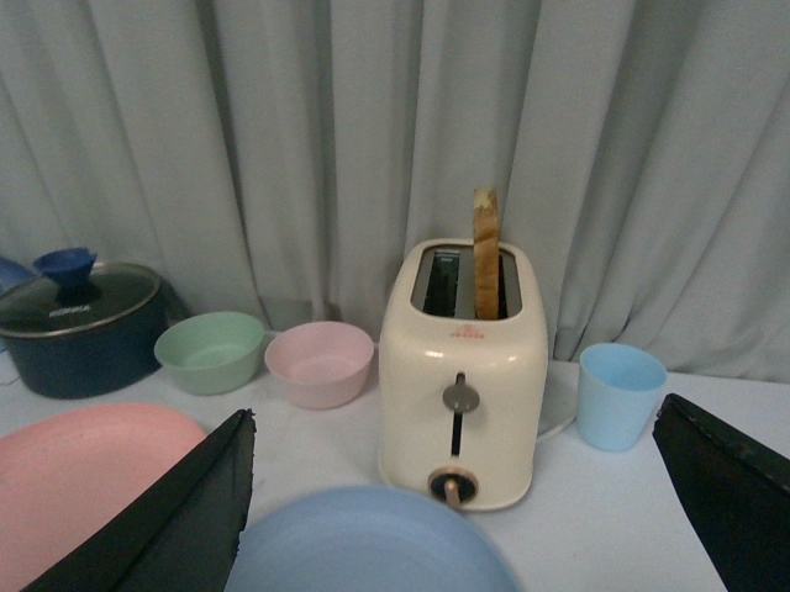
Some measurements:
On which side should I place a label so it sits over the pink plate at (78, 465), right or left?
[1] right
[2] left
2
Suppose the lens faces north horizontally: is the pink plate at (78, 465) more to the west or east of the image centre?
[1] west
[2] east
1
